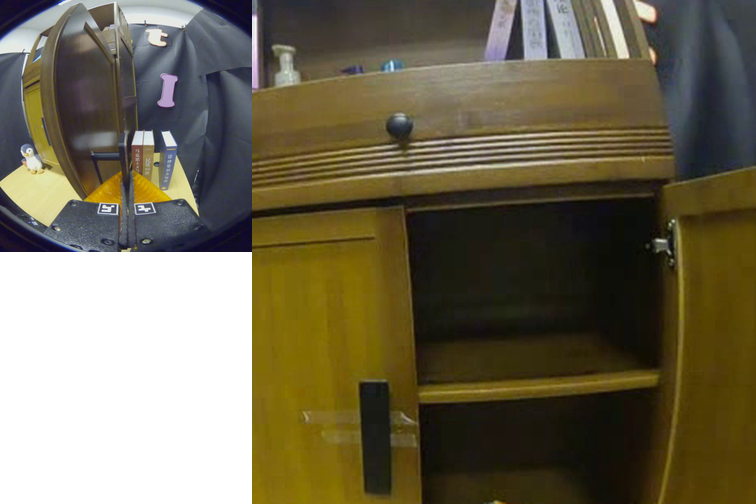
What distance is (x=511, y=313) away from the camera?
33.19 inches

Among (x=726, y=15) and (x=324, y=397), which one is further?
(x=726, y=15)

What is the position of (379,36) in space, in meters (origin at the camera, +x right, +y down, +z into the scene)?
(-0.191, -0.430, 0.826)

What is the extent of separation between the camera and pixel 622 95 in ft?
1.62

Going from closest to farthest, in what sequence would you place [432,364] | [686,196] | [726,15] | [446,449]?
1. [686,196]
2. [432,364]
3. [446,449]
4. [726,15]

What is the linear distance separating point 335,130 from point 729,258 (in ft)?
1.27

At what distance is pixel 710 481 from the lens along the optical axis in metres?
0.42

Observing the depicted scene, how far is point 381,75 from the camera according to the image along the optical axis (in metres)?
0.49

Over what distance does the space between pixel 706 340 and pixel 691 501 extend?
0.18m

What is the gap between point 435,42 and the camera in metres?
0.84

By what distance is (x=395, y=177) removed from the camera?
488 mm

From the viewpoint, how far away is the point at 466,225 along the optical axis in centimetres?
83.1

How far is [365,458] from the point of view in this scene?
0.48 m

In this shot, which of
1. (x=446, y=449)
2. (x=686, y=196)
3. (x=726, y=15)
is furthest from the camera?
(x=726, y=15)

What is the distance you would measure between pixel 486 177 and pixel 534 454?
57.9 centimetres

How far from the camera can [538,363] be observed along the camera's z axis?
1.981ft

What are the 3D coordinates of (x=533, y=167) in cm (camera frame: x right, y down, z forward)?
(3.1, -9.1, 49.7)

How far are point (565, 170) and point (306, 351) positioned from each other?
1.075 feet

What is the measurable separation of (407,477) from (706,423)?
309mm

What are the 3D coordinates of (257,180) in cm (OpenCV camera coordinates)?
(-24.1, -8.6, 47.5)

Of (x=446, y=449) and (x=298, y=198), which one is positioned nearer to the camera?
(x=298, y=198)

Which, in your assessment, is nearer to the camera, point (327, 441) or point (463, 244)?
point (327, 441)

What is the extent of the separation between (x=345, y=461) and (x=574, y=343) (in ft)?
1.11
